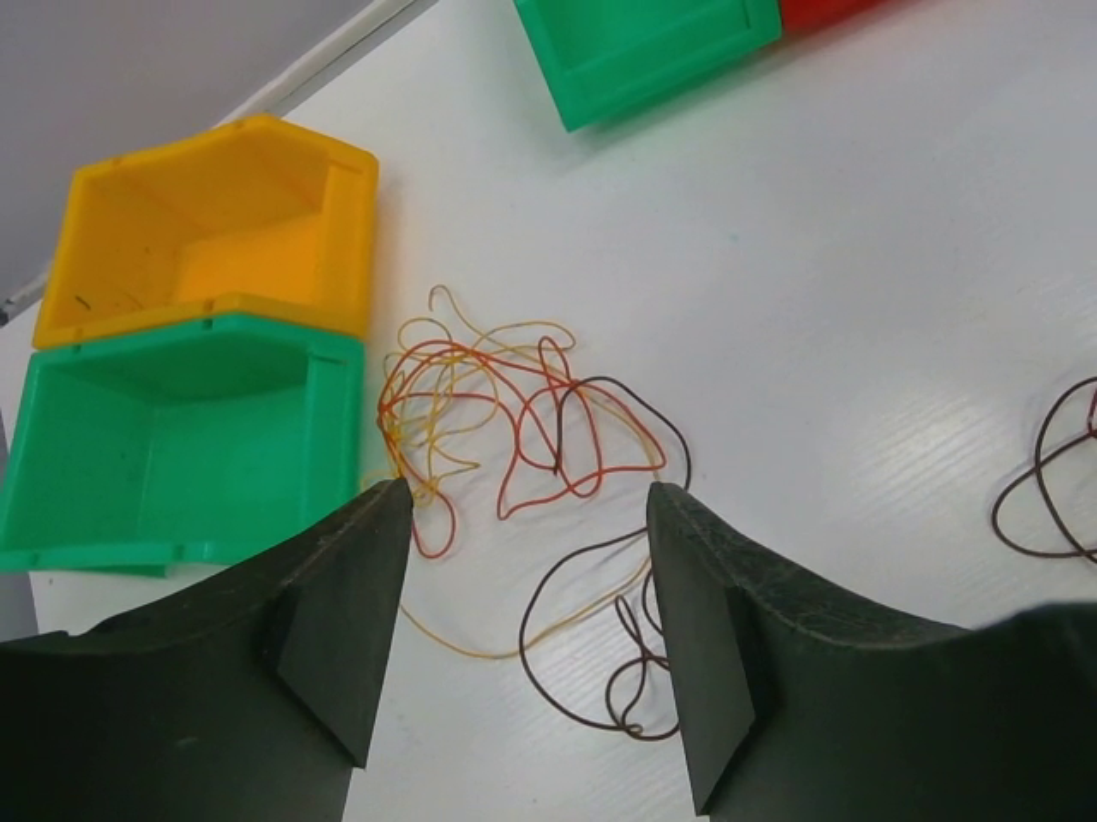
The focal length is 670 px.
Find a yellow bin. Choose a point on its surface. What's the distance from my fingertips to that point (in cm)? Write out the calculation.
Where the fingertips would meet: pixel (527, 493), depth ≈ 14.9 cm
Yellow bin: pixel (237, 218), depth ≈ 43.6 cm
Ahead = object depth − fingertip depth = 43.6 − 14.9 = 28.7 cm
Right of the fingertips ≈ -20.1 cm
Down from the fingertips ≈ -14.9 cm
Distance = √(ahead² + right² + down²) = √(28.7² + (-20.1)² + (-14.9)²) = 38.1 cm
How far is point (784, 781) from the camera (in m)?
0.07
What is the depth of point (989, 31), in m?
0.33
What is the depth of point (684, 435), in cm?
32.2
